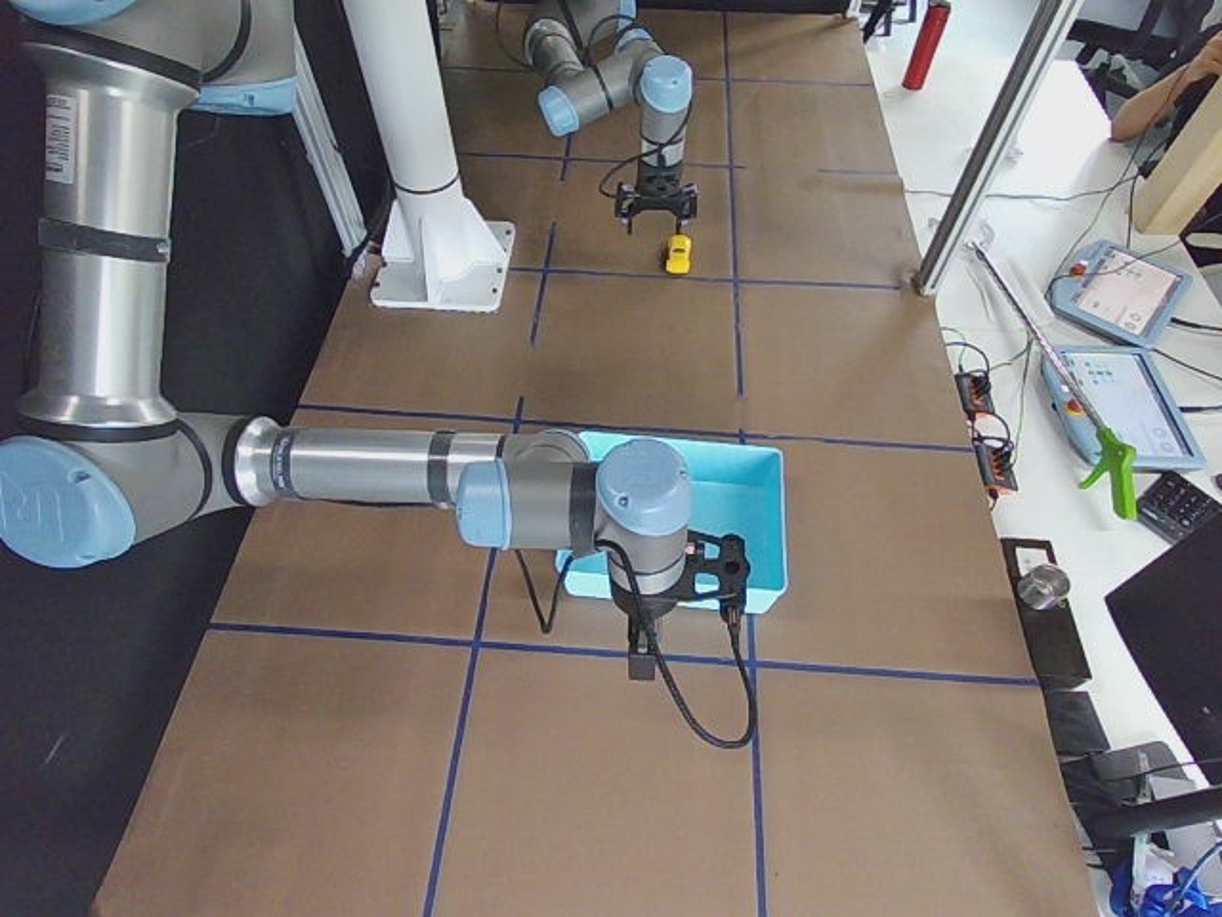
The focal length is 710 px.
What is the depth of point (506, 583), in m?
1.074
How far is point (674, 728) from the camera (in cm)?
95.5
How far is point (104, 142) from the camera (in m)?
0.539
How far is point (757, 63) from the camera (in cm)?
197.1
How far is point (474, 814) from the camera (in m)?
0.897
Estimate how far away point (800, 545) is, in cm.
111.9
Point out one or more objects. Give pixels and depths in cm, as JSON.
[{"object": "aluminium frame post", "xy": [976, 195], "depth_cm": 124.4}, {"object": "black laptop", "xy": [1169, 614], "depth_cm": 90.3}, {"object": "black keyboard", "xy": [1173, 507], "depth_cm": 125.4}, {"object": "green handled reacher grabber", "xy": [1117, 457], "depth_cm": 123.2}, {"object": "red fire extinguisher", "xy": [928, 35], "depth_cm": 198.5}, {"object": "steel cylinder weight", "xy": [1043, 587], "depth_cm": 108.4}]
